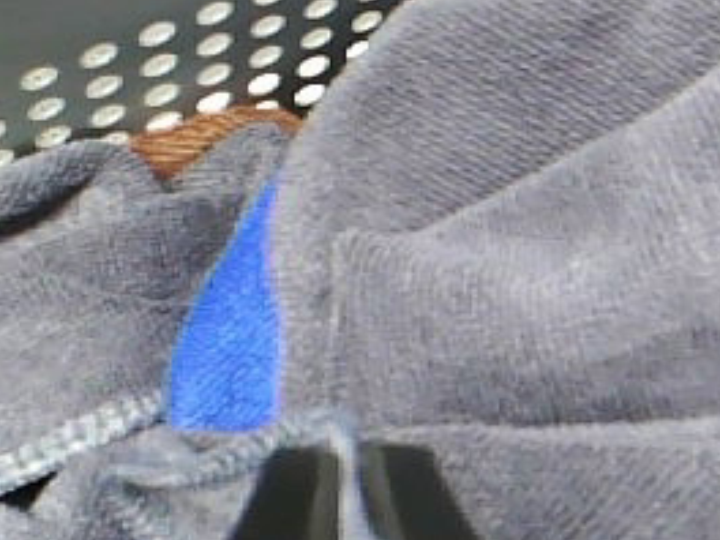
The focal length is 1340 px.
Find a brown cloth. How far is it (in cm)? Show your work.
Location: (173, 148)
Edge pixels: (143, 159), (276, 109)
Span in the image = √((276 − 143)² + (159 − 109)²) = 142 px
Real span ≈ 2.8 cm
Depth = focal length × real span ÷ span in the image = 1340 × 2.8 ÷ 142 = 26.4 cm
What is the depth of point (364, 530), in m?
0.101
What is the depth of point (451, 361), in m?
0.180
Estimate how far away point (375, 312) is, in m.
0.186
